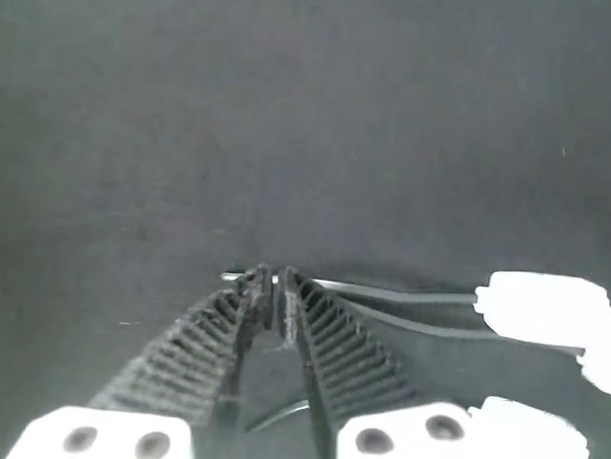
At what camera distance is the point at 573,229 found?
230 mm

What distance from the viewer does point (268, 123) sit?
218mm

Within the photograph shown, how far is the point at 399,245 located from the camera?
0.229 metres

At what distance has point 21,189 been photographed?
0.219 meters

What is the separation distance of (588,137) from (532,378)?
0.128m

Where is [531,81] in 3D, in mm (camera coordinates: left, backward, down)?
(-110, -218, -72)

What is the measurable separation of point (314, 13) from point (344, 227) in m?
0.104

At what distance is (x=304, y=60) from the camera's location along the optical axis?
0.214 metres

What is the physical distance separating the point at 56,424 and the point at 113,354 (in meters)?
0.170

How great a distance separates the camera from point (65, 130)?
8.48 inches

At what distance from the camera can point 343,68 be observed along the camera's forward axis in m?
0.215

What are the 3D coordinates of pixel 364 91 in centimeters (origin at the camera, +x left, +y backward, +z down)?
(-2.9, -21.7, -6.7)

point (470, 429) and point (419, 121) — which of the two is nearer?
point (470, 429)

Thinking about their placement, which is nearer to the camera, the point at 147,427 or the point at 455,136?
the point at 147,427

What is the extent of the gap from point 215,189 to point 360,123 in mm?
79

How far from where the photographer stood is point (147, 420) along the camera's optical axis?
76 mm

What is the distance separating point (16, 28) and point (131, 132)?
71 mm

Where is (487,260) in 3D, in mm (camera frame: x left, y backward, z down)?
(-93, -231, 16)

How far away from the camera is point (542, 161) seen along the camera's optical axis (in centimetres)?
22.4

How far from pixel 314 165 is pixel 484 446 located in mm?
164
